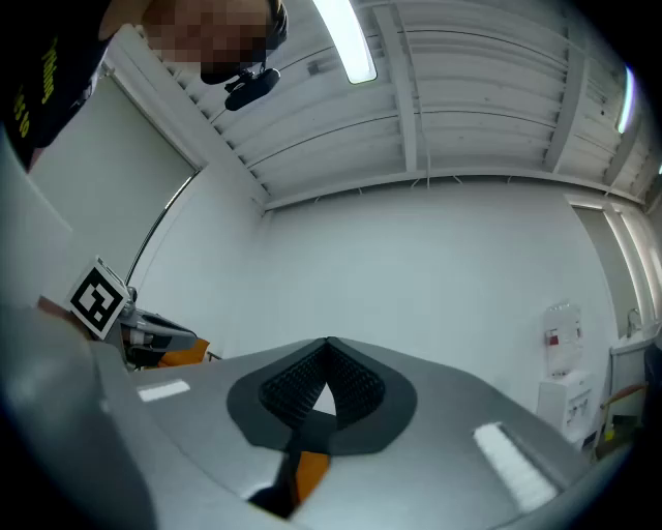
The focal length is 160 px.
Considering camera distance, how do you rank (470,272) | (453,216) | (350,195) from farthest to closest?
1. (350,195)
2. (453,216)
3. (470,272)

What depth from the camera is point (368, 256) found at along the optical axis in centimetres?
128.2

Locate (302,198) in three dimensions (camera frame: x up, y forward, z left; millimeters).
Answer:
(793, 1823, 355)

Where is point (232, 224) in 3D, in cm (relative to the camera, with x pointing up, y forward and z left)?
(44.6, 160.4, 114.7)

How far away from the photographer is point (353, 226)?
150.4 centimetres

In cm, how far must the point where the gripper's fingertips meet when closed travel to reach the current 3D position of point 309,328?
117.2

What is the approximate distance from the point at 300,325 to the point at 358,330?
1.563ft

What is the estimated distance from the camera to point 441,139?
1.099m

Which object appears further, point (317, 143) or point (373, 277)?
point (317, 143)

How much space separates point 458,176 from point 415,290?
140.8 centimetres

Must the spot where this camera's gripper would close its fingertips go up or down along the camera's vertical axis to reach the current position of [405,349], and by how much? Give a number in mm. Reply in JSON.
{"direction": "down", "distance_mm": 497}

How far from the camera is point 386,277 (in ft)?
3.743

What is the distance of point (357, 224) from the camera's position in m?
1.498

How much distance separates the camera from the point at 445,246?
106.3cm

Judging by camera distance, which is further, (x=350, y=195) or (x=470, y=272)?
(x=350, y=195)

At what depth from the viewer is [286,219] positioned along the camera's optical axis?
199.3cm

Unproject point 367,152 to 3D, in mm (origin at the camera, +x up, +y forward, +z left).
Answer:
(1138, 1400, -375)

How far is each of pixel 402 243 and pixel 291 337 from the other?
1.200 meters

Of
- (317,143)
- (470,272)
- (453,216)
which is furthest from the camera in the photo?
(317,143)

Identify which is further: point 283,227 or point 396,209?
point 283,227

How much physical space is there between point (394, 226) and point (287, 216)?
1385 mm

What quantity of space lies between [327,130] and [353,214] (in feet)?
2.942

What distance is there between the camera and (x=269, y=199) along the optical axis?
2.063 meters

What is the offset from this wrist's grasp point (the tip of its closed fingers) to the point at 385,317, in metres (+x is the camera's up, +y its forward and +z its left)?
(-0.322, 0.903, -0.376)

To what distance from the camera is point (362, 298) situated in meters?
1.135

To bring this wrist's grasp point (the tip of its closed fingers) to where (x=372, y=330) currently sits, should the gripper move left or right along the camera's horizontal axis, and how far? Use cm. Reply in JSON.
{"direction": "right", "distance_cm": 28.9}

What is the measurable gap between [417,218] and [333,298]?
3.330 feet
